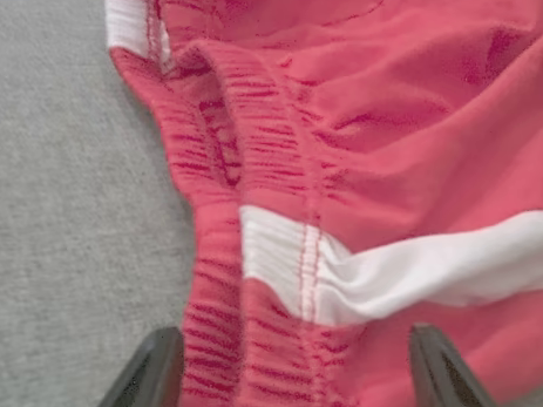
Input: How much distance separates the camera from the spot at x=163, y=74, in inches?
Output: 7.1 inches.
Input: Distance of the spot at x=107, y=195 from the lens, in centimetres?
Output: The camera is 15.2 centimetres from the spot at x=107, y=195.
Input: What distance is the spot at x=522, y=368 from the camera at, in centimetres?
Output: Around 12.2 centimetres.
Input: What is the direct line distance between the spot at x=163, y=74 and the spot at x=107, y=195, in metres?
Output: It's about 0.048 metres.
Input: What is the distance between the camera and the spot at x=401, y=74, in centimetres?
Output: I'd say 15.6 centimetres.
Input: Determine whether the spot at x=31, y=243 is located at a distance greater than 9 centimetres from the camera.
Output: Yes
